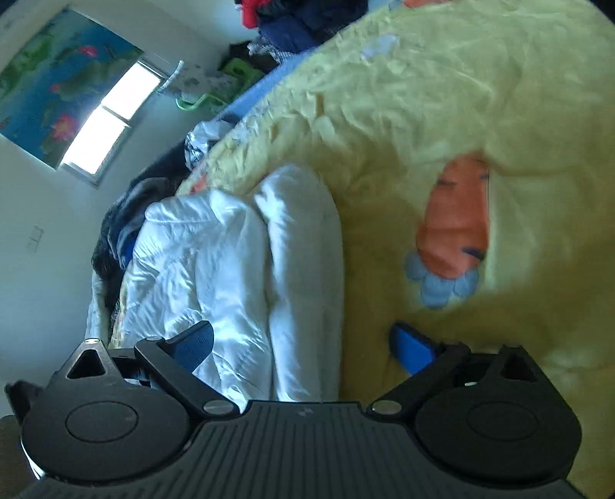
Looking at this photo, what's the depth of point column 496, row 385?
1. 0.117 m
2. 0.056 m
2
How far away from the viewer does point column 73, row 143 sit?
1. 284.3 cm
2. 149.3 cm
2
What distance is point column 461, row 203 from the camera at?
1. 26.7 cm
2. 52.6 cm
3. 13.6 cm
3
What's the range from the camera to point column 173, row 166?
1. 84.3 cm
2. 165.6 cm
1
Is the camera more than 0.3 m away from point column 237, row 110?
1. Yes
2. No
1
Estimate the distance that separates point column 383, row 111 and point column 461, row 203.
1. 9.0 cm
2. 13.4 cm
2
